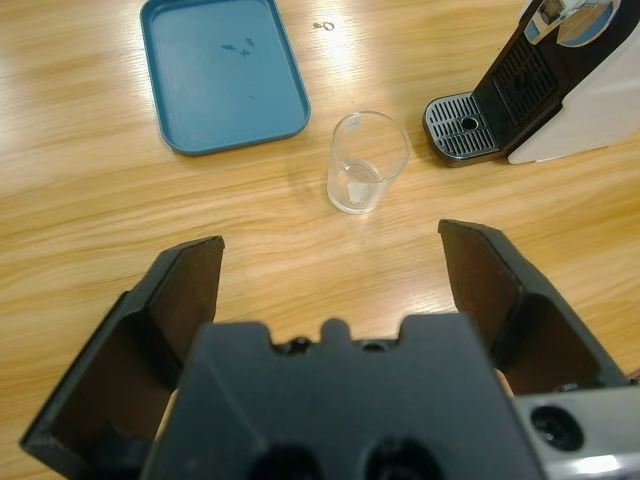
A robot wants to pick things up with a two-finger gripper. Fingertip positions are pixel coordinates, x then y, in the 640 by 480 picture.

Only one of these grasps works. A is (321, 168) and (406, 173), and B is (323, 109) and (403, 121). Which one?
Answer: A

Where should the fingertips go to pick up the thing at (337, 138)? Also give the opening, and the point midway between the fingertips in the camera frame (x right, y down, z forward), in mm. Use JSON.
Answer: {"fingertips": [[322, 144], [407, 178]], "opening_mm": 90, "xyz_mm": [38, -96, 294]}

